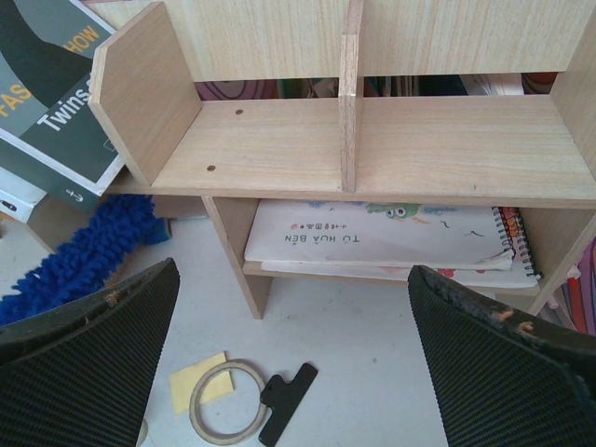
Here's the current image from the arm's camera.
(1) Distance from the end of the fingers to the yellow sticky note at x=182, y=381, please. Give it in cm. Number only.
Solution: 39.1
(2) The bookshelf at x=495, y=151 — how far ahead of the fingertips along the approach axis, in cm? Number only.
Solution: 17.0
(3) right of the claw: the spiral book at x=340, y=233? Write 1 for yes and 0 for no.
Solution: 1
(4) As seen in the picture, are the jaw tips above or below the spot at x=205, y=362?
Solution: above
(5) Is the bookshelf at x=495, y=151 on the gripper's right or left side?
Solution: right
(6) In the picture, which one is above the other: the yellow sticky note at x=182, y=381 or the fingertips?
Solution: the fingertips
